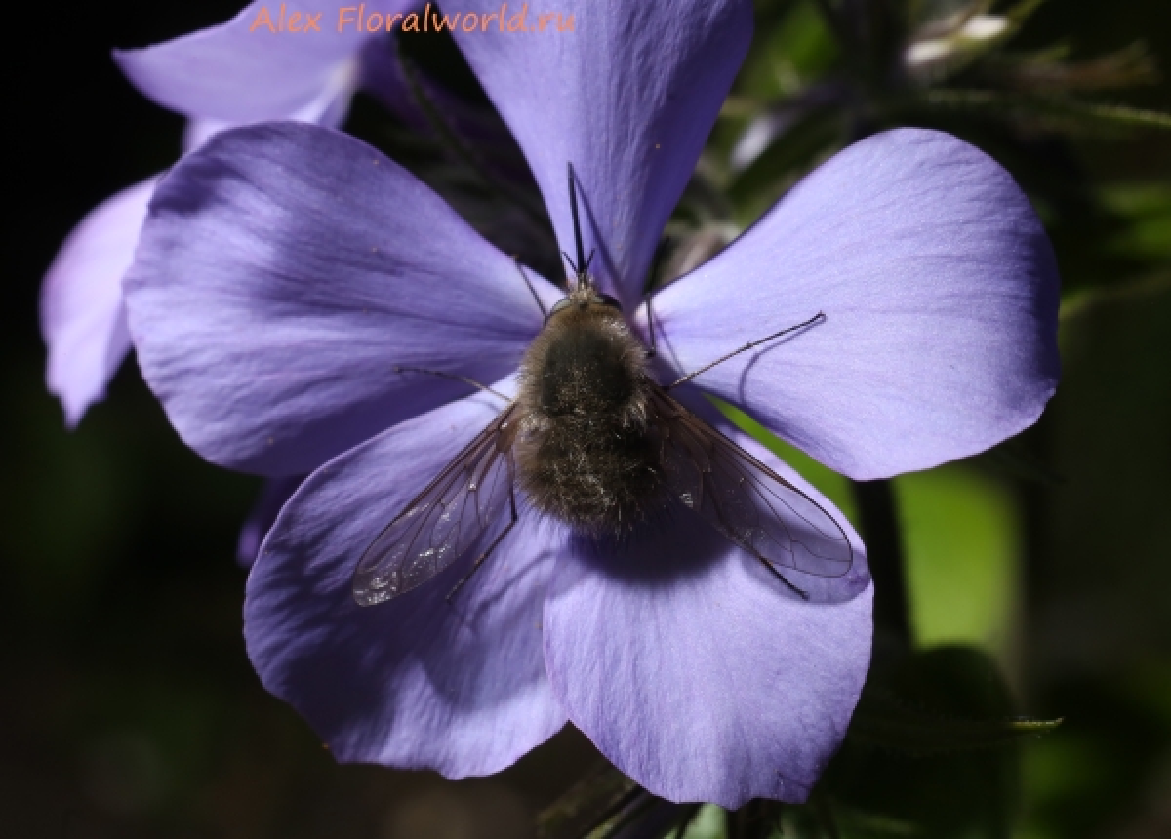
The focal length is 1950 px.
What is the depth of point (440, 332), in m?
0.079
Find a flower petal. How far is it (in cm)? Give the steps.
Location: (313, 299)
Opposite edges: (125, 287), (555, 299)
Span in pixels = √((555 − 125)² + (299 − 287)²) = 430 px
Real span ≈ 1.7 cm
Distance = focal length × real span / span in pixels = 1950 × 1.7 / 430 = 7.7 cm
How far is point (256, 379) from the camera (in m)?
0.077
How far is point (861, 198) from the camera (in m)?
0.072
